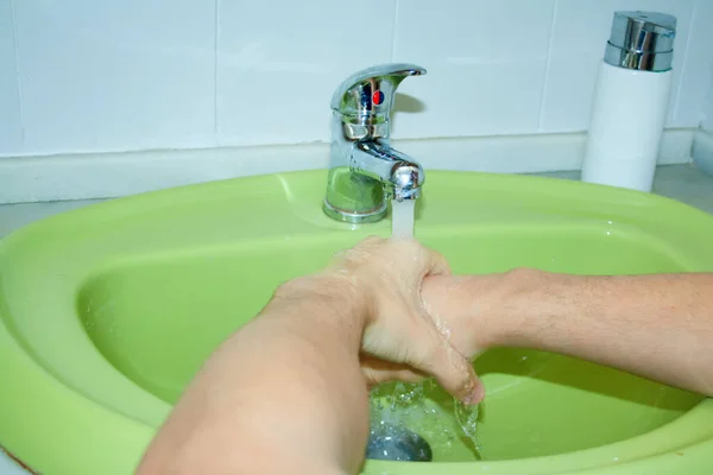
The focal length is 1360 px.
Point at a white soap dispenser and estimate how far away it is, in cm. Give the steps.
Position in the image: (630, 100)
Edges: (613, 185), (647, 12)
Apparent span = √((647 − 613)² + (185 − 12)²) = 176 px
Real span ≈ 17.8 cm
Depth = focal length × real span ÷ apparent span = 1360 × 17.8 ÷ 176 = 137.5 cm
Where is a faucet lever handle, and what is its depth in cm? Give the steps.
Position in the image: (371, 93)
Edges: (338, 113), (415, 64)
Apparent span = √((415 − 338)² + (113 − 64)²) = 91 px
Real span ≈ 8.3 cm
Depth = focal length × real span ÷ apparent span = 1360 × 8.3 ÷ 91 = 124.0 cm
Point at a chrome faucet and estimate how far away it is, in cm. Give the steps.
Position in the image: (368, 147)
Edges: (363, 222), (374, 67)
Apparent span = √((374 − 363)² + (222 − 67)²) = 155 px
Real span ≈ 14.3 cm
Depth = focal length × real span ÷ apparent span = 1360 × 14.3 ÷ 155 = 125.5 cm
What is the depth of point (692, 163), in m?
1.591
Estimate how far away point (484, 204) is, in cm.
135.9
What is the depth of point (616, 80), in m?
1.372
